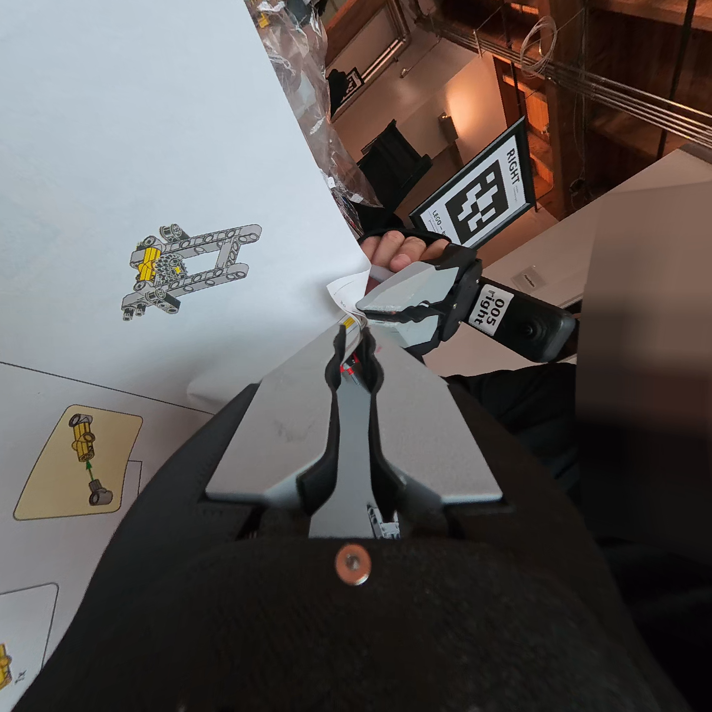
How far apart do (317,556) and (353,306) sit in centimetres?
12.9

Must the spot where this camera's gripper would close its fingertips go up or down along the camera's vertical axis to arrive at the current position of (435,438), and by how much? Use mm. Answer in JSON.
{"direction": "down", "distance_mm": 36}

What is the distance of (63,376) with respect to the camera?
0.140 m

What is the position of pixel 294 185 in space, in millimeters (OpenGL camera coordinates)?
(-25, 70, -123)

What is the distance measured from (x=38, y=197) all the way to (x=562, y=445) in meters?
0.538

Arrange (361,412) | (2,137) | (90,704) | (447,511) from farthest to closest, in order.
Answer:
(361,412) > (2,137) > (447,511) > (90,704)

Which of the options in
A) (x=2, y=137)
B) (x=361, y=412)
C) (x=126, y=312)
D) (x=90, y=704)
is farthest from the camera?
(x=361, y=412)

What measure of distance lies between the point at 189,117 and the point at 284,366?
0.294 ft

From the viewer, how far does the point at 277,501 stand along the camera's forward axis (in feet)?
0.212

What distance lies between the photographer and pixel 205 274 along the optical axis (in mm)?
138

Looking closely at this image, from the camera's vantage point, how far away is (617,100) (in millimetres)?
2750

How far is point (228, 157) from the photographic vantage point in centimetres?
11.1

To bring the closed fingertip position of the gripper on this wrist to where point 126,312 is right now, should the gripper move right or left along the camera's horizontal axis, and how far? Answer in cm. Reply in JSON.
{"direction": "left", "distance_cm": 10.7}

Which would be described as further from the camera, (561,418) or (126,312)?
(561,418)

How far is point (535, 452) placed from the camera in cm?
43.1

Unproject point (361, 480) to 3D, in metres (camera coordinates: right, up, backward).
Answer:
(0.005, -0.127, -0.304)

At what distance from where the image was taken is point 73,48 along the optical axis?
0.270 feet

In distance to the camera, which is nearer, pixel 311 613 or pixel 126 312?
pixel 311 613

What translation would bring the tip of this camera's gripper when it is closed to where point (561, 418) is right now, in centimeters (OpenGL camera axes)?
(29.5, -10.4, -27.5)

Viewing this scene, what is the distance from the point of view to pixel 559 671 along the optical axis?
3.9 centimetres

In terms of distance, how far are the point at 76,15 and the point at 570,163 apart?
6048 mm

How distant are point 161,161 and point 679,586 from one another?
52.7 centimetres

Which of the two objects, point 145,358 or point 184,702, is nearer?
point 184,702

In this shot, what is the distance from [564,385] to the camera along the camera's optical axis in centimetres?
45.0

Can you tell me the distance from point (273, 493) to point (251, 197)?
4.47 inches

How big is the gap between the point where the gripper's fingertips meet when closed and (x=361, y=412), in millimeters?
243

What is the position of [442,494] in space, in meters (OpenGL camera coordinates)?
(0.018, -0.030, -0.064)
